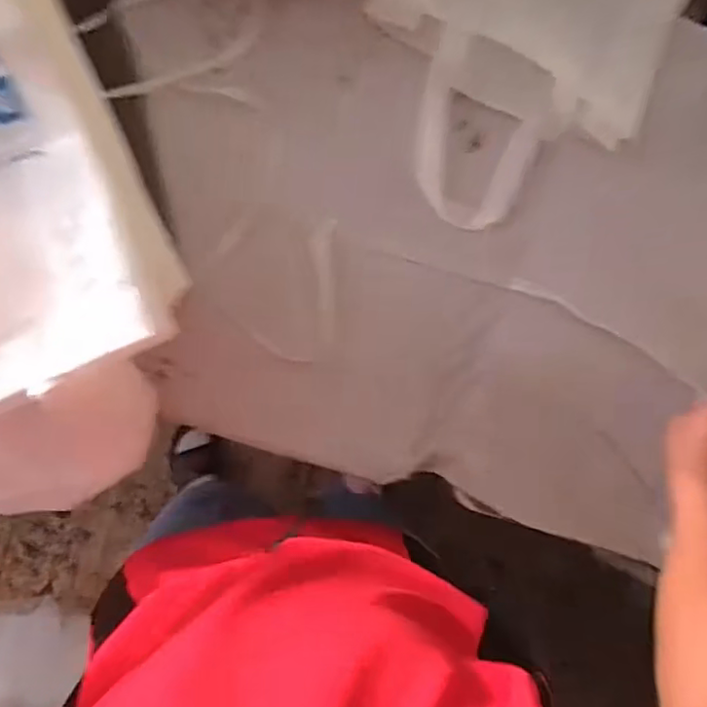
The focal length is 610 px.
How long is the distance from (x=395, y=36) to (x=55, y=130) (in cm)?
33.5

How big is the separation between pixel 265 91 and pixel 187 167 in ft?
0.35

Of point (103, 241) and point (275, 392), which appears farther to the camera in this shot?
point (275, 392)

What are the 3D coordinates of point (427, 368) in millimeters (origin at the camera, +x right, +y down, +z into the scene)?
(77, 21, 672)

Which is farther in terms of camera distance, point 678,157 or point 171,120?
point 678,157

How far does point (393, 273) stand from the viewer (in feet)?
2.16

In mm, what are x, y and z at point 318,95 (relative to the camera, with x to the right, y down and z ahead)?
(-38, -249, 637)

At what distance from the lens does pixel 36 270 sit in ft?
1.44

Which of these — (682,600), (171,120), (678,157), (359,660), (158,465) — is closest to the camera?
(359,660)

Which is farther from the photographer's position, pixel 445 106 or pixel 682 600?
pixel 445 106

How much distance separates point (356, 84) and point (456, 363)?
29.7cm

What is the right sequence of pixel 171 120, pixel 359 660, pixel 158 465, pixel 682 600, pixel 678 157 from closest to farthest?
pixel 359 660 < pixel 682 600 < pixel 171 120 < pixel 678 157 < pixel 158 465

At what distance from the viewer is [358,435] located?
2.148ft

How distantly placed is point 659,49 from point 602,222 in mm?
169

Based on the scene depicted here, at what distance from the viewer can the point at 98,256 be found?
0.44 meters

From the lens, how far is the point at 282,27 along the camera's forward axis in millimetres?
628

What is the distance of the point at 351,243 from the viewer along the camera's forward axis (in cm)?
64.2

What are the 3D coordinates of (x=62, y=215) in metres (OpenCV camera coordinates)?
(-0.210, -0.096, 0.441)

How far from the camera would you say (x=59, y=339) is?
43.6cm

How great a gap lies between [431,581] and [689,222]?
1.638 feet

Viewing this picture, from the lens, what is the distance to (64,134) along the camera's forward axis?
45.1 centimetres

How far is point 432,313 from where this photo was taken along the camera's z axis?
0.67 meters

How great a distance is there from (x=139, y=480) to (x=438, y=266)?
3.083 feet
